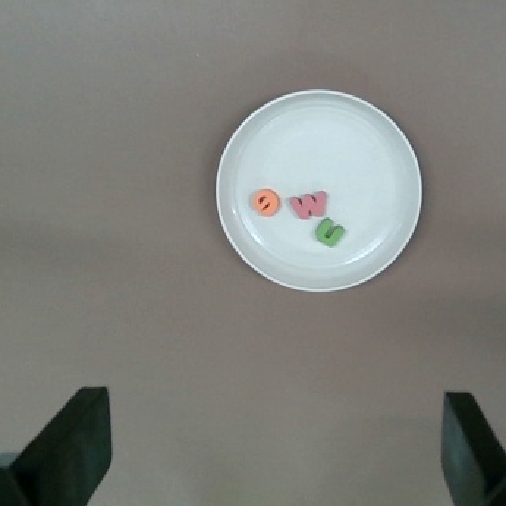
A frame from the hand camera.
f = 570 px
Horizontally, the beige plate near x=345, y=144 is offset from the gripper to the right.
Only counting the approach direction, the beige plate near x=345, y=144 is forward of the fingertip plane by 0.401 m.
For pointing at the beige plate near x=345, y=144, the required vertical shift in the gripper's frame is up.
